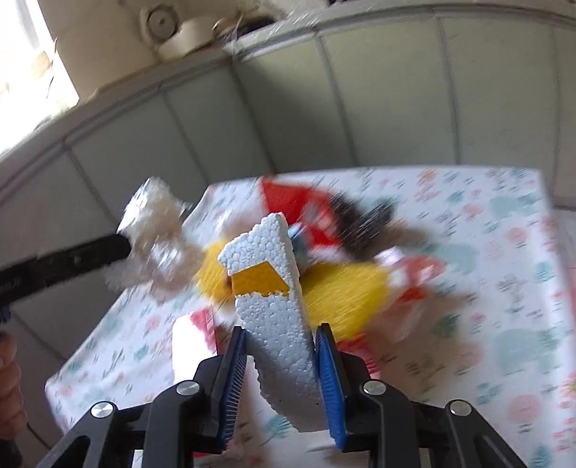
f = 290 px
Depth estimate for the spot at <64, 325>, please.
53.3 centimetres

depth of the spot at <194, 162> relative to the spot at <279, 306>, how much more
77.8 centimetres

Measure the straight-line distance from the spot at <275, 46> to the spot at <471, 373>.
107.6 centimetres

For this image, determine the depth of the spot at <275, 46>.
88.7 centimetres

